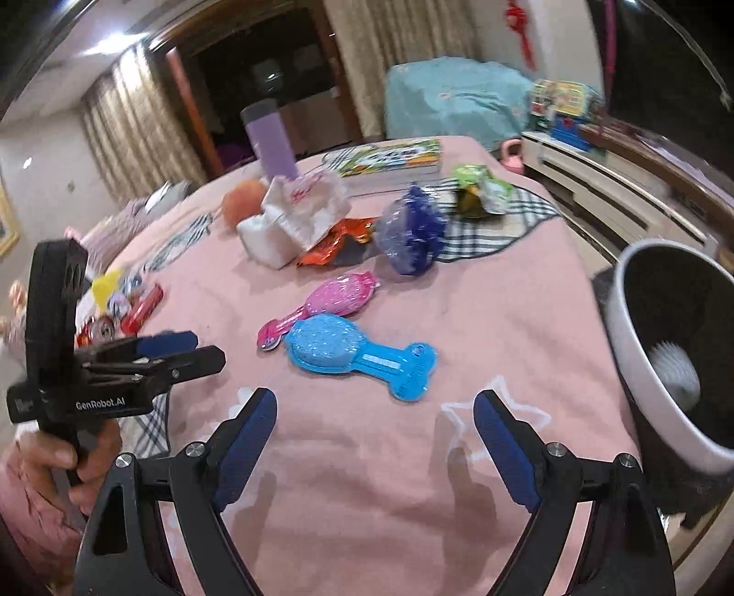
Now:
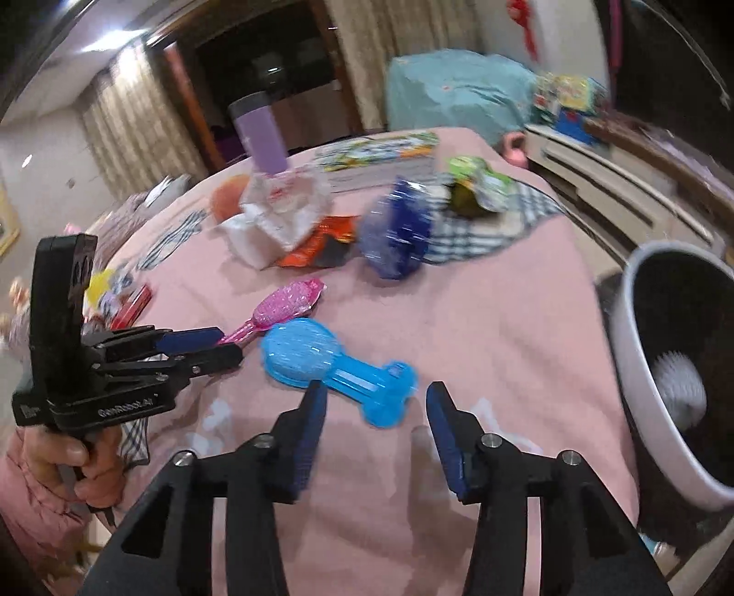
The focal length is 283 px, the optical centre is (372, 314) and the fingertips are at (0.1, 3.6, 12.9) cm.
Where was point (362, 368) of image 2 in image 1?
[387, 352]
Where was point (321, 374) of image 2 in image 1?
[348, 359]
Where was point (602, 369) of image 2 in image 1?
[600, 349]
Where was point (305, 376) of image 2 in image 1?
[332, 362]
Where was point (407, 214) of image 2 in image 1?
[423, 216]
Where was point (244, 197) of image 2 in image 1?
[265, 199]
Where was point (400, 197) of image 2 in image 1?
[415, 201]
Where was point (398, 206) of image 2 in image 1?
[414, 209]
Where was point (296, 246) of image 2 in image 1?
[313, 246]
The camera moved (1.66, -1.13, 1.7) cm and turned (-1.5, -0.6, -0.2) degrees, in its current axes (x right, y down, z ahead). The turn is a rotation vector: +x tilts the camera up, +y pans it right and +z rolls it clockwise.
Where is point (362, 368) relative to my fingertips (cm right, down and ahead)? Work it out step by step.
Same point in image 1: (387, 352)
Lens distortion: small
With the camera's turn undone = (387, 352) rotated by (1.5, 0.6, 0.2) degrees = (390, 345)
Shift in x = 390 − 362 = 28 px
Pixels from centre = 390 − 372 = 18 px
Depth = (focal length × move right − pixels from centre × move ahead) ÷ shift = (283 × 1.66 − 18 × 1.7) ÷ 28 = (469.78 − 30.6) ÷ 28 = 439.18 ÷ 28 = 15.7 cm
Right of the camera = (x − centre x) × depth ÷ focal length = (362 − 372) × 15.7 ÷ 283 = -0.6 cm
Down from the camera = (y − centre y) × depth ÷ focal length = (368 − 314) × 15.7 ÷ 283 = 3.0 cm
From the fingertips = (right, down, depth) − fingertips = (-0.6, 3.0, 15.7) − (0.1, 3.6, 12.9) = (-0.7, -0.6, 2.8) cm
Between the fingers? no
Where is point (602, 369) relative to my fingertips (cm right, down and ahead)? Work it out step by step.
Same point in image 1: (600, 349)
Lens distortion: too large to triangulate
Depth by eye ≈ 11.0 cm
Right of the camera ≈ 12.1 cm
Down from the camera ≈ 2.9 cm
From the fingertips = (right, down, depth) − fingertips = (12.1, 2.9, 11.0) − (0.1, 3.6, 12.9) = (12.0, -0.7, -1.9) cm
Between the fingers? no
